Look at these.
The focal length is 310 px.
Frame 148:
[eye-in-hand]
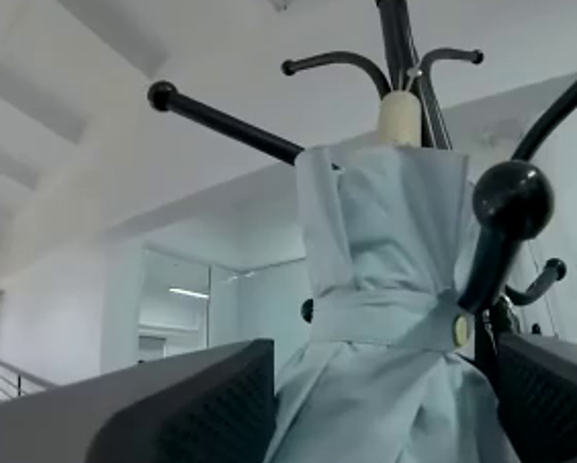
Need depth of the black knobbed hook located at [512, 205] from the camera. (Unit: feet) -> 0.2
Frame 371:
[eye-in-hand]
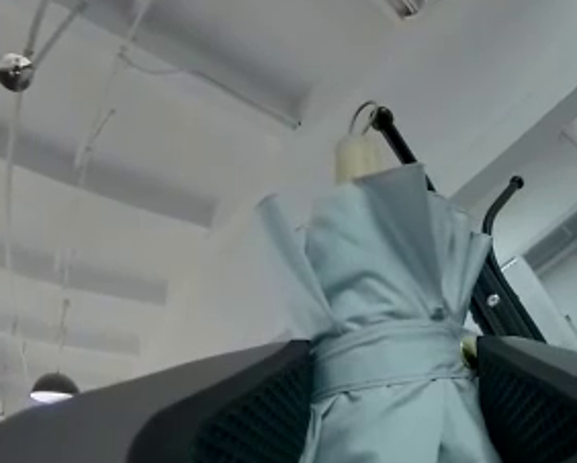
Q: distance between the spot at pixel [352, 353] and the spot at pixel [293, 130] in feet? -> 8.2
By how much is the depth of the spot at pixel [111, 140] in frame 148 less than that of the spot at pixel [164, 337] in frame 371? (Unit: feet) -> 3.6
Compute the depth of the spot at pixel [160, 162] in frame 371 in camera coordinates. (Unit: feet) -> 8.9
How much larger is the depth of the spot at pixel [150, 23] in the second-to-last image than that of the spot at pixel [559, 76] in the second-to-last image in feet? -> 5.0
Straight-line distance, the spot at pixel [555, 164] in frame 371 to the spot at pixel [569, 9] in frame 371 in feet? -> 6.7
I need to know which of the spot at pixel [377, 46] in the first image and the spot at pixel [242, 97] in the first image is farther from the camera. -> spot at pixel [242, 97] in the first image
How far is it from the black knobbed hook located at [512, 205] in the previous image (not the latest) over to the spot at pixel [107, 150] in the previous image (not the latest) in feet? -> 11.2
